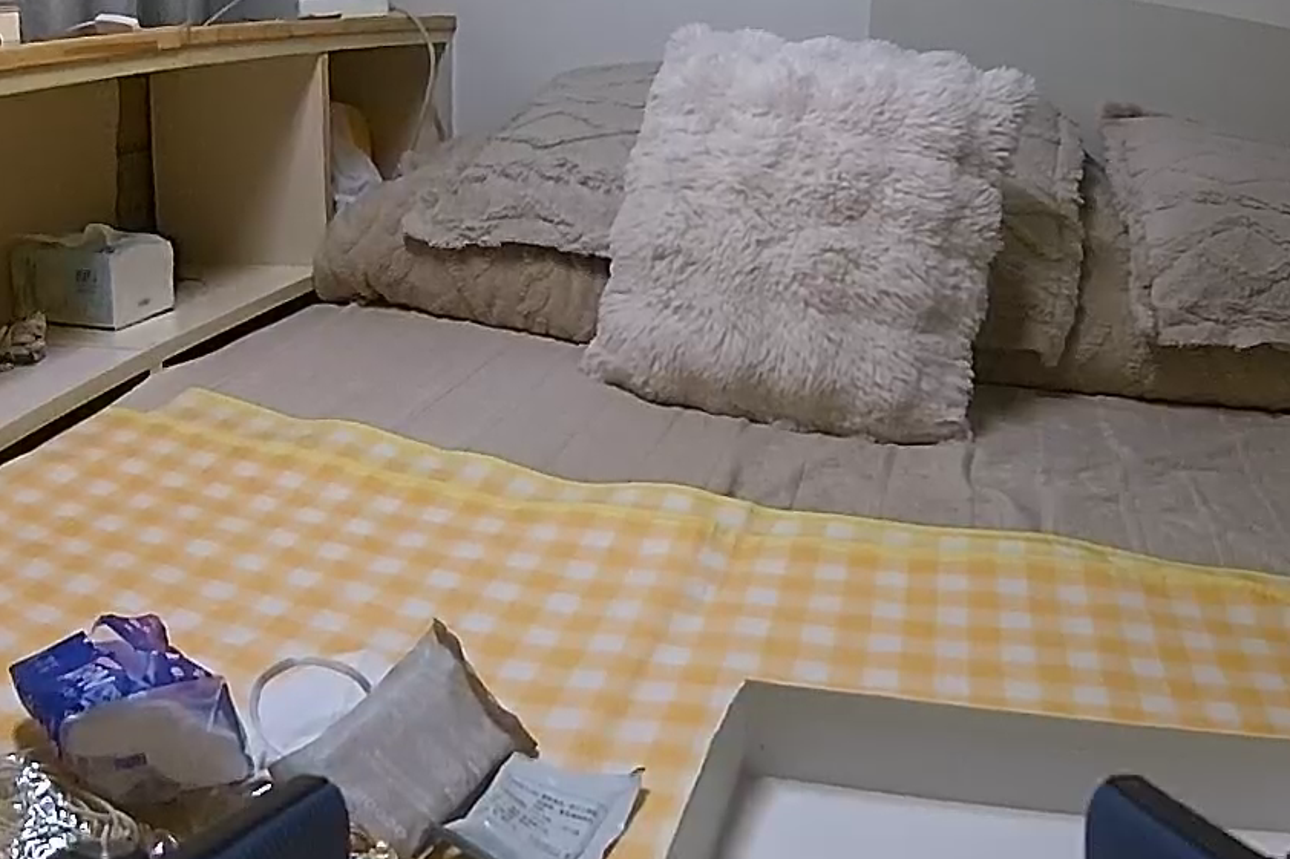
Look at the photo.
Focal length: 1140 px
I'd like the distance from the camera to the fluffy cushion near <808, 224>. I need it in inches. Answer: 37.4
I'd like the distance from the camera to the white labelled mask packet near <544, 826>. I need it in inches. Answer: 18.6
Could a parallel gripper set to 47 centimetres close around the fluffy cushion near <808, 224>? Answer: Yes.
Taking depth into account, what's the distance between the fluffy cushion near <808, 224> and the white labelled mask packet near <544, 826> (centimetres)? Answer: 62.4
